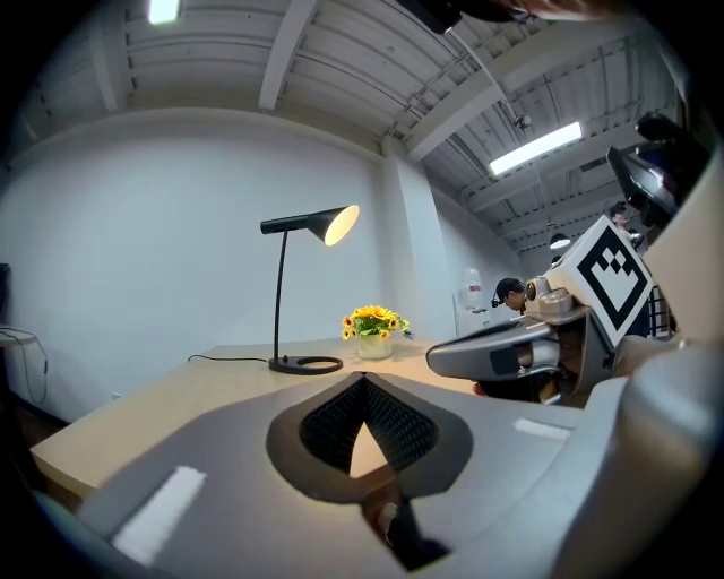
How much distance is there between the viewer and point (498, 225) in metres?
4.39

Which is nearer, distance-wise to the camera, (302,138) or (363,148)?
(302,138)

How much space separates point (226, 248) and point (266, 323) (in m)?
0.54

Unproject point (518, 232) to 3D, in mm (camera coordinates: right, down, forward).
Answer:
(4952, -1735, 4164)

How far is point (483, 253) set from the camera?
3.37 m

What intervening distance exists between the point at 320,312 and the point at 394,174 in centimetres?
170.5

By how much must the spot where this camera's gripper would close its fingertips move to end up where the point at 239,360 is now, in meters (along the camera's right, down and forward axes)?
(-0.410, 0.187, 0.352)

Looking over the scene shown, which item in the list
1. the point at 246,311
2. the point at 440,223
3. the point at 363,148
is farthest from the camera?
the point at 440,223

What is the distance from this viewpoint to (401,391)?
0.08 meters

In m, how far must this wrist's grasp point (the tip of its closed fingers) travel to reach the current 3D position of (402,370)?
0.33

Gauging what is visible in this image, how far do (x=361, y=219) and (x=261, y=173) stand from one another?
947 mm

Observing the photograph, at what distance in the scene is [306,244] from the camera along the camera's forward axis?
1177 mm

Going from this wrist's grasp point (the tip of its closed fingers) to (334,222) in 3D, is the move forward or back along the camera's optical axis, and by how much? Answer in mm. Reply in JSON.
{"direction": "forward", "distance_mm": 346}

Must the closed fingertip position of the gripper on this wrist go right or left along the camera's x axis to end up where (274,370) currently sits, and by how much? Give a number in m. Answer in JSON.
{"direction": "left", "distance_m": 0.241}

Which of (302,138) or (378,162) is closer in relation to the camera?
(302,138)

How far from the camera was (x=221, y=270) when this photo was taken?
2.769 feet

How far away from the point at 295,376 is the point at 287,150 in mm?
1810

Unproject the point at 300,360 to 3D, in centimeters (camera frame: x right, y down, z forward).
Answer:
(-18.0, 21.3, 45.7)

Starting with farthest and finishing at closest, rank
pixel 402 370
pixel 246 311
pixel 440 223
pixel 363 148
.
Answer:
pixel 440 223, pixel 363 148, pixel 246 311, pixel 402 370

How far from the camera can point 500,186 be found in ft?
9.36

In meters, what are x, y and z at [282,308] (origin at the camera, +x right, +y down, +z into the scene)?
(-0.498, 0.132, 0.999)

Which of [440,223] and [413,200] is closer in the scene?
[413,200]

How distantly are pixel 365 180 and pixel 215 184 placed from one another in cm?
145.1

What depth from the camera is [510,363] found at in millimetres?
90

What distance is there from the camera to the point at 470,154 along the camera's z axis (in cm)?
229.3

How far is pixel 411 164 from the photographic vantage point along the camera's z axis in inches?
76.39

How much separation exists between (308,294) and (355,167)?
153.4 cm
